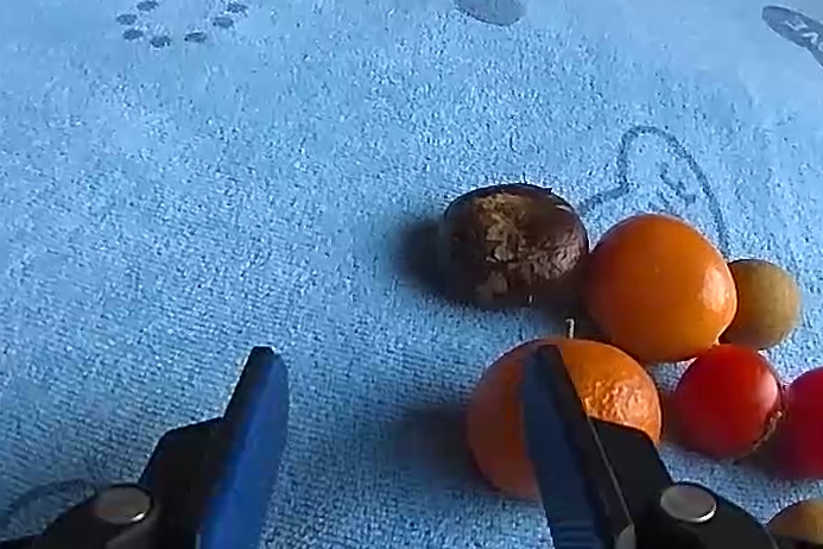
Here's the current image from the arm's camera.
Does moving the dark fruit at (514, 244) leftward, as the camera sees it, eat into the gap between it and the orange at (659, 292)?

no

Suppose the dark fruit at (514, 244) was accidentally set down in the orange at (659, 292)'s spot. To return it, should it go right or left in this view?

left

